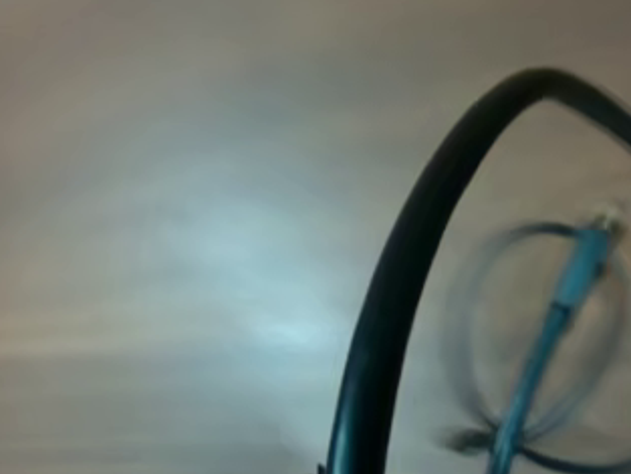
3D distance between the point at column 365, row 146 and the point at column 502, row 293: 12.6 centimetres.
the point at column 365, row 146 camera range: 40.9 centimetres.
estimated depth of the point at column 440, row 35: 39.4 centimetres.
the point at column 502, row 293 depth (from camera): 34.8 centimetres.
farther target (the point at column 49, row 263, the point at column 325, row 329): The point at column 49, row 263.
